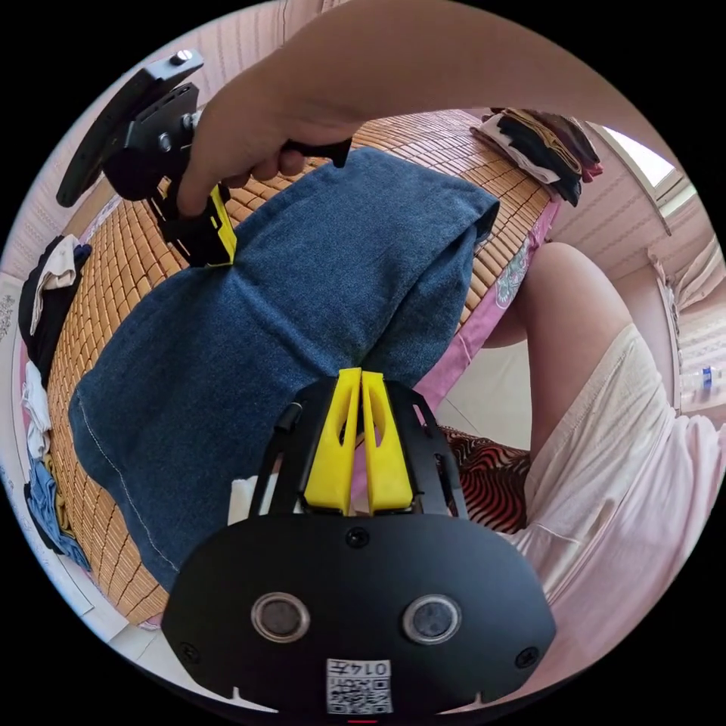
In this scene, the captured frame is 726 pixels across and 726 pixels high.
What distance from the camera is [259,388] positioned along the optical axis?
0.607 ft

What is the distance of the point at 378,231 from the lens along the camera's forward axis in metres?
0.227

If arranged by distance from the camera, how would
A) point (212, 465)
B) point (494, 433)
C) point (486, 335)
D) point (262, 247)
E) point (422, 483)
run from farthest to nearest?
point (494, 433), point (486, 335), point (262, 247), point (212, 465), point (422, 483)

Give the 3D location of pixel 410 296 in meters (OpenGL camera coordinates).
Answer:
(0.045, 0.077, -0.209)

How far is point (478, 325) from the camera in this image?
26.6 cm

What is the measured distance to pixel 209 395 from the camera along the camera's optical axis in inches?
6.99

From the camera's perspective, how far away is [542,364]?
271mm

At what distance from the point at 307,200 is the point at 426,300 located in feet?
0.704

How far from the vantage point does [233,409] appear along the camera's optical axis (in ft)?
0.585

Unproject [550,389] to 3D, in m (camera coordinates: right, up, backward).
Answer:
(0.272, -0.027, -0.242)

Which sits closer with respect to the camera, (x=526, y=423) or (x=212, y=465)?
(x=212, y=465)

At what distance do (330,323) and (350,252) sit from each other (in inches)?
3.63

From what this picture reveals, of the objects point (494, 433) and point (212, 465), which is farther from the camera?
point (494, 433)

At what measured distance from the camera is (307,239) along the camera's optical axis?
0.220m

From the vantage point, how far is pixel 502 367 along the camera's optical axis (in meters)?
1.057

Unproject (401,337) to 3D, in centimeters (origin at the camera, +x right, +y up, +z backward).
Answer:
(3.6, 3.3, -20.9)

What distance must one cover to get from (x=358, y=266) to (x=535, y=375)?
0.324 meters

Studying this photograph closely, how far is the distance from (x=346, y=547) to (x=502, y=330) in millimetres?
534

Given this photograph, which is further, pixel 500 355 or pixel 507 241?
pixel 500 355

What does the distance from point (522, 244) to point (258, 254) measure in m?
0.426

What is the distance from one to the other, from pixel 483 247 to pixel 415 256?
5.86 inches

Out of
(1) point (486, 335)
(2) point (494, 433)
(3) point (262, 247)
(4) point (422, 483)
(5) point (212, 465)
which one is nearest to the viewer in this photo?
(4) point (422, 483)

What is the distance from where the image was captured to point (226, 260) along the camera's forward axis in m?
0.197
